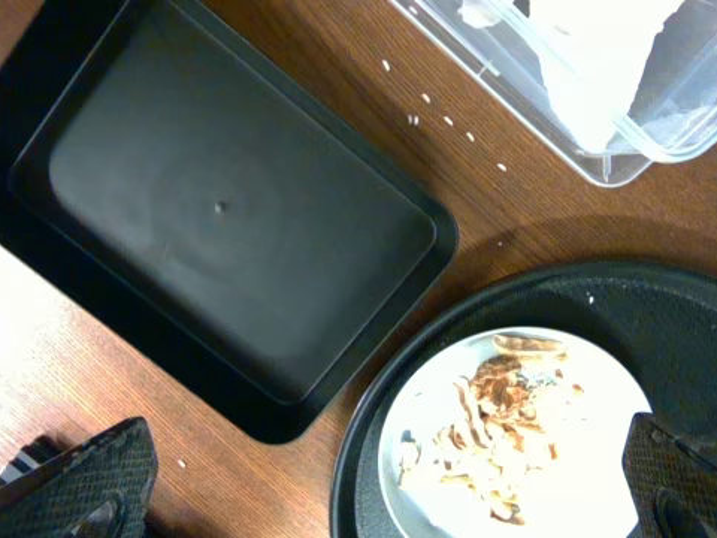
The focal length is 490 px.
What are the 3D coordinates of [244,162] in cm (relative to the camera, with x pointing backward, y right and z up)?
(-32.7, -7.5, 7.1)

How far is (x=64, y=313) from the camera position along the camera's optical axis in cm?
35.2

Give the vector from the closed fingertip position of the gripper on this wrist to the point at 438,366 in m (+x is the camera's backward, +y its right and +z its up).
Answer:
(-0.227, 0.047, -0.031)

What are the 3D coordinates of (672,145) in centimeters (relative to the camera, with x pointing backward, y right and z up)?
(-20.6, 14.1, 5.5)

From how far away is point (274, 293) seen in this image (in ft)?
1.108

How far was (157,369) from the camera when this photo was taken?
1.158ft

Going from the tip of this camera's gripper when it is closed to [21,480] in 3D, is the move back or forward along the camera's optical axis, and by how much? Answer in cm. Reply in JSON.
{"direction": "back", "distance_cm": 2.3}

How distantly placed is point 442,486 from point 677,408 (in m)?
0.173

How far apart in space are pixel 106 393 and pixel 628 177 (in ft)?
1.278

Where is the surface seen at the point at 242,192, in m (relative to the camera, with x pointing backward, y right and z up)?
(-0.330, -0.077, 0.051)

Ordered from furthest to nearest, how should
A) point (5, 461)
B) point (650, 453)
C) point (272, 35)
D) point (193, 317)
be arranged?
point (5, 461), point (193, 317), point (272, 35), point (650, 453)

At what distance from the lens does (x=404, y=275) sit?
0.328 m

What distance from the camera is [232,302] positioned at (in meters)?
0.341

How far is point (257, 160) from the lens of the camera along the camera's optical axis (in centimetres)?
32.6

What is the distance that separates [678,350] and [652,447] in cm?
28.8

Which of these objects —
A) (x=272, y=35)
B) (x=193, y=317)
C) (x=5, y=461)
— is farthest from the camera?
(x=5, y=461)

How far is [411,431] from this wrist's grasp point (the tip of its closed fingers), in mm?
252

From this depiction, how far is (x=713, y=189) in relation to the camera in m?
0.304

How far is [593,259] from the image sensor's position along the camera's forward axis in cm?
31.6

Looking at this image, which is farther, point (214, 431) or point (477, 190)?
point (214, 431)

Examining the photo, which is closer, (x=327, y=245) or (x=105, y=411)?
(x=327, y=245)

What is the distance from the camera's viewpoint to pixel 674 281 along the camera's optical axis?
30.5 centimetres

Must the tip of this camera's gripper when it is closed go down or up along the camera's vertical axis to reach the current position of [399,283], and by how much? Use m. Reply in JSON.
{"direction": "up", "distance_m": 0.024}

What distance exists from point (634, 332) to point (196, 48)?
0.346 m

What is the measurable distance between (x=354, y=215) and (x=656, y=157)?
18.1 cm

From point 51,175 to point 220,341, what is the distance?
6.23 inches

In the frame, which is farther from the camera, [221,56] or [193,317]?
[193,317]
